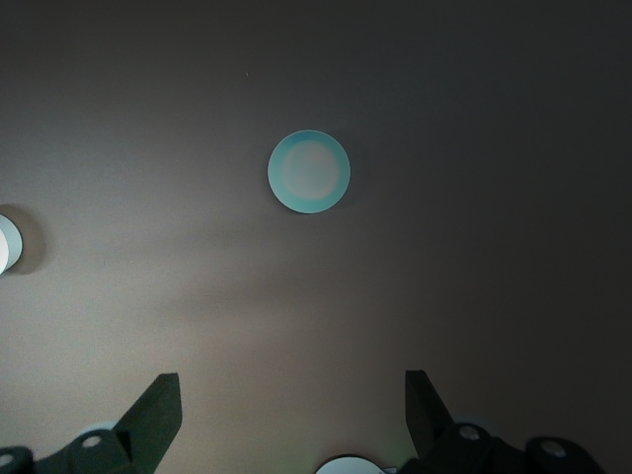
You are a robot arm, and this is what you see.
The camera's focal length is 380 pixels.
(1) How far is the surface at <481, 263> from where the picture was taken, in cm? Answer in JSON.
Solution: {"value_cm": 62.0}
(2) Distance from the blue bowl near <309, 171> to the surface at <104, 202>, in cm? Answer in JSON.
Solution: {"value_cm": 33.9}
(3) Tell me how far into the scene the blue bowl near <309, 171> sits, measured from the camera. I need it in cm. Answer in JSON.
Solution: {"value_cm": 58.5}
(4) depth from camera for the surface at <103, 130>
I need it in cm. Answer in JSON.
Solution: {"value_cm": 59.3}
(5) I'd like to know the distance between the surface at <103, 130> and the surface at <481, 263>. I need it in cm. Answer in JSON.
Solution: {"value_cm": 63.8}
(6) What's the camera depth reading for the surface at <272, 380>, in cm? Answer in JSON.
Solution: {"value_cm": 67.5}
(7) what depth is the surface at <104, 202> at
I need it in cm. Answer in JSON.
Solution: {"value_cm": 61.7}
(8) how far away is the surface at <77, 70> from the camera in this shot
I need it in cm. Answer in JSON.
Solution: {"value_cm": 57.5}
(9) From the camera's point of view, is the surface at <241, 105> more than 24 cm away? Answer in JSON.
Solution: {"value": true}
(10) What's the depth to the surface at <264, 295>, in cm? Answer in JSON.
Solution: {"value_cm": 64.3}
